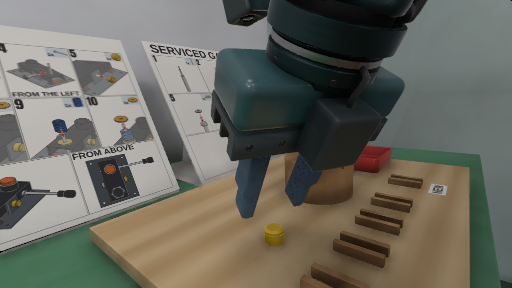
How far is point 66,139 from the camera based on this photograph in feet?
1.118

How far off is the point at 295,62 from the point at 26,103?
0.383m

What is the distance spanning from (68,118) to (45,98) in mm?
38

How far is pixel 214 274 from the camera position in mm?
192

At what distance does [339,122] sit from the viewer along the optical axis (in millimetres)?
117

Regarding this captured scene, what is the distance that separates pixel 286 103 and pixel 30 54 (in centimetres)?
42.4

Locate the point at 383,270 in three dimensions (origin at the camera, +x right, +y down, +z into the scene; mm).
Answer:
(96, 95, 187)

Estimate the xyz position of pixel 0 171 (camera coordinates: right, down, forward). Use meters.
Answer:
(-0.292, 0.031, 0.285)

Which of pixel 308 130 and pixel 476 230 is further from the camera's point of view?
pixel 476 230

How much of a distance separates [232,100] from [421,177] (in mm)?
374

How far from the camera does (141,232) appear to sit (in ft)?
0.848

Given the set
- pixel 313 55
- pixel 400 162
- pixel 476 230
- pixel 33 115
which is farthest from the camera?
pixel 400 162

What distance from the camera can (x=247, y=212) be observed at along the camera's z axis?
0.670 feet

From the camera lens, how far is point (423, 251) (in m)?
0.207

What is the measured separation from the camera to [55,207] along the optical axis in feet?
0.993

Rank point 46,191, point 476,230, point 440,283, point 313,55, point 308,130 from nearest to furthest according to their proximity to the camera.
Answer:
point 313,55, point 308,130, point 440,283, point 476,230, point 46,191

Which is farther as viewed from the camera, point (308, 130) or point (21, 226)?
point (21, 226)

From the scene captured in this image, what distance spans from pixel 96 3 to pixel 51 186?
0.387m

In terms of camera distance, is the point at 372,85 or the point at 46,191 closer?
the point at 372,85

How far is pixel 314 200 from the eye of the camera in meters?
0.303

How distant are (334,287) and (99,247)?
23.6 cm

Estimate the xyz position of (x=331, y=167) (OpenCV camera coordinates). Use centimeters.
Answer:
(4.2, 1.3, 13.9)

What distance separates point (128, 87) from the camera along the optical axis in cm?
43.4
